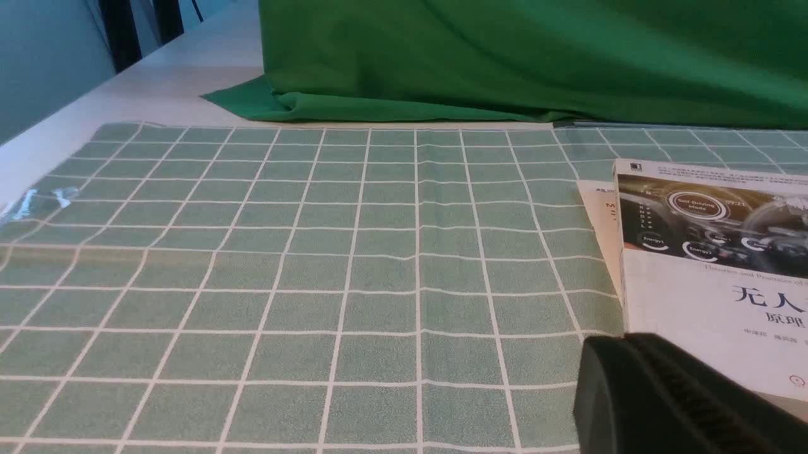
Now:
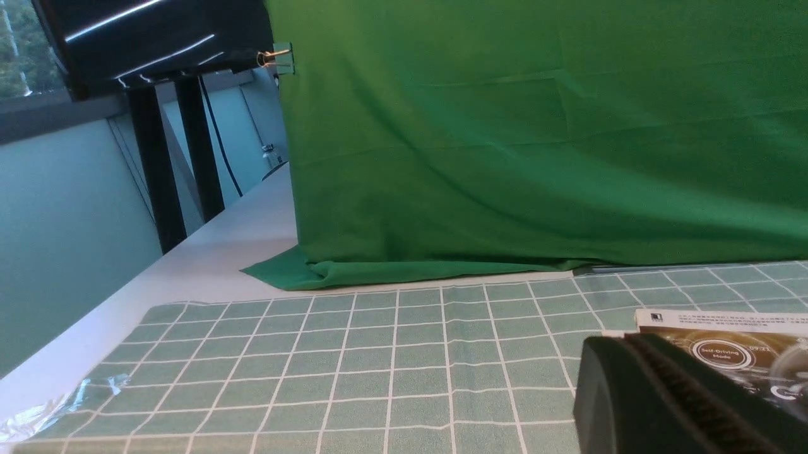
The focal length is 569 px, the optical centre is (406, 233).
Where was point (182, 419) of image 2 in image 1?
[136, 233]
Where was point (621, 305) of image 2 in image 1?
[599, 158]
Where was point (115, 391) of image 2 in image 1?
[63, 203]
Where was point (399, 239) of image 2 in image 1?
[374, 75]
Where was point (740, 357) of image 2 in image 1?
[715, 209]
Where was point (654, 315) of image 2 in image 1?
[633, 165]
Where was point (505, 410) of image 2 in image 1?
[472, 246]
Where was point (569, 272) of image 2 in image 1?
[549, 124]
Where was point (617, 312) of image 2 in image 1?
[594, 164]
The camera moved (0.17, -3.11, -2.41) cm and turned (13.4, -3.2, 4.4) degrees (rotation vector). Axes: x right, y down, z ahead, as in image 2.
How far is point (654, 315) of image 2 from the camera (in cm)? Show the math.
In image 1: (633, 165)
Lens distortion: small
Without the rotation = (633, 165) rotated by (-13.4, 3.2, -4.4) degrees = (669, 280)
Disparity in y = 280 − 315 = -35 px
Pixels from centre = 280 − 233 = 47 px
Depth = (focal length × move down − pixels from centre × move ahead) / disparity = (569 × (-3.11) − 47 × (-2.41)) / (-35) = (-1769.59 − (-113.27)) / (-35) = -1656.32 / (-35) = 47.3 cm
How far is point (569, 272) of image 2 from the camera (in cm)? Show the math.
In image 1: (549, 124)
Lens distortion: small
Without the rotation = (549, 124) rotated by (-13.4, 3.2, -4.4) degrees = (577, 246)
Disparity in y = 246 − 272 = -26 px
Pixels from centre = 246 − 233 = 13 px
Depth = (focal length × move down − pixels from centre × move ahead) / disparity = (569 × (-3.11) − 13 × (-2.41)) / (-26) = (-1769.59 − (-31.33)) / (-26) = -1738.26 / (-26) = 66.9 cm
